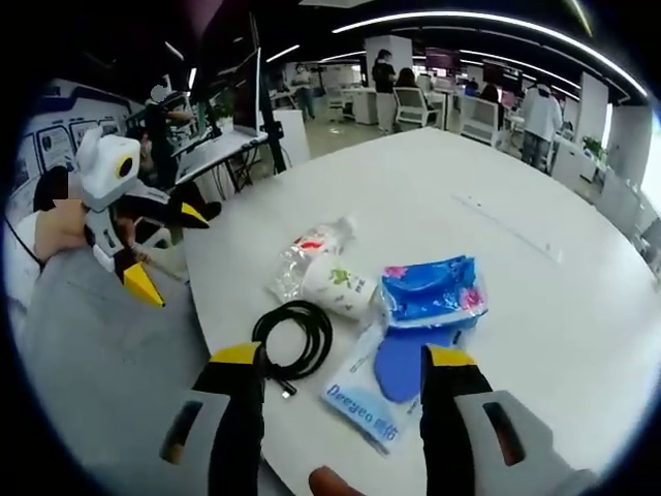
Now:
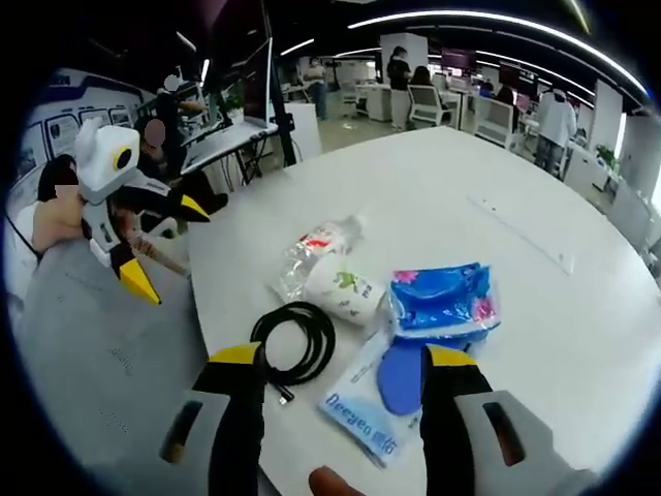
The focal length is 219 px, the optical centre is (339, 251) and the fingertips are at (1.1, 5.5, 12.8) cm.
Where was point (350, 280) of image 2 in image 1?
[343, 277]
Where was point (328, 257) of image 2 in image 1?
[322, 257]
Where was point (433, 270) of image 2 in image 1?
[422, 265]
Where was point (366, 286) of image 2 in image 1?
[358, 282]
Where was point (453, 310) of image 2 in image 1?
[442, 300]
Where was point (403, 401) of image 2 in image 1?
[401, 389]
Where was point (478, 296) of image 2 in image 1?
[466, 286]
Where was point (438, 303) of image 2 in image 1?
[427, 294]
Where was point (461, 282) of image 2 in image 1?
[448, 274]
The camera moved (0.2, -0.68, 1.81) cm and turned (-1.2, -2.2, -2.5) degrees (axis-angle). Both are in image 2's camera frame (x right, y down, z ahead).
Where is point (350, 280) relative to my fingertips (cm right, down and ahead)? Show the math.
Same point in image 1: (343, 277)
Lens distortion: small
With the camera's turn undone = (343, 277) rotated by (1.2, 2.2, 2.5) degrees = (350, 273)
Disparity in y = 273 - 280 = -7 px, too small to triangulate
Depth ~ 24.0 cm
Right of the camera = (x - centre x) * depth / focal length = (350 - 339) * 24.0 / 219 = 1.2 cm
Down from the camera = (y - centre y) * depth / focal length = (280 - 251) * 24.0 / 219 = 3.2 cm
Offset = (right, down, depth) - fingertips = (1.2, 3.2, 24.0) - (1.1, 5.5, 12.8) = (0.1, -2.3, 11.2) cm
If I closed now, would that point be between the fingertips? no
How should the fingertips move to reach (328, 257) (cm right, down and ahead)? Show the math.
Same point in image 1: (322, 257)
Lens distortion: small
With the camera's turn undone = (322, 257) rotated by (1.2, 2.2, 2.5) degrees = (330, 252)
Disparity in y = 252 - 257 = -5 px, too small to triangulate
Depth ~ 25.8 cm
Right of the camera = (x - centre x) * depth / focal length = (328 - 339) * 25.8 / 219 = -1.3 cm
Down from the camera = (y - centre y) * depth / focal length = (257 - 251) * 25.8 / 219 = 0.7 cm
Offset = (right, down, depth) - fingertips = (-1.3, 0.7, 25.8) - (1.1, 5.5, 12.8) = (-2.4, -4.8, 13.0) cm
If I closed now, would that point be between the fingertips? no
